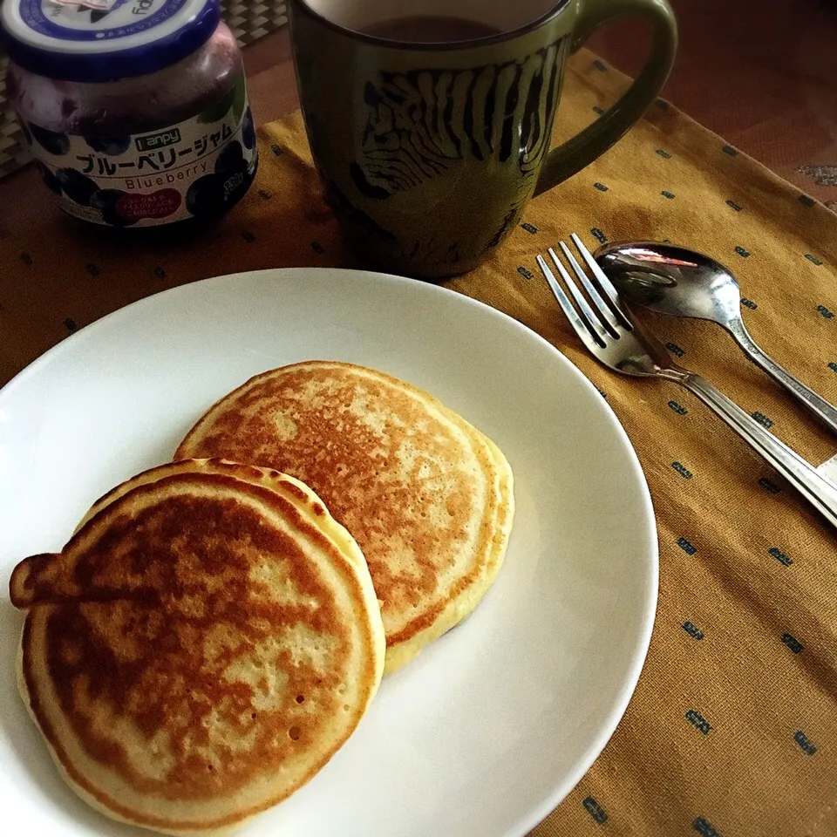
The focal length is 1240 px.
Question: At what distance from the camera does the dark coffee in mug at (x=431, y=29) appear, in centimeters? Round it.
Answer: I'd estimate 40cm.

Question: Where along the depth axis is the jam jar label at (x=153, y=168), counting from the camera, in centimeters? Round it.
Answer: The camera is 41cm from the jam jar label at (x=153, y=168).

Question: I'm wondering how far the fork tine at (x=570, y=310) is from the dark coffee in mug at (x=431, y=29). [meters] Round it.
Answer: roughly 0.10m

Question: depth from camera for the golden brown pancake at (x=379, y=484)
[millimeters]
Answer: The camera is 358mm from the golden brown pancake at (x=379, y=484).

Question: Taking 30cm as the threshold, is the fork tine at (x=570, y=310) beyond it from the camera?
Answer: yes

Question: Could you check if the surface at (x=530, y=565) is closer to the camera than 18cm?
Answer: no

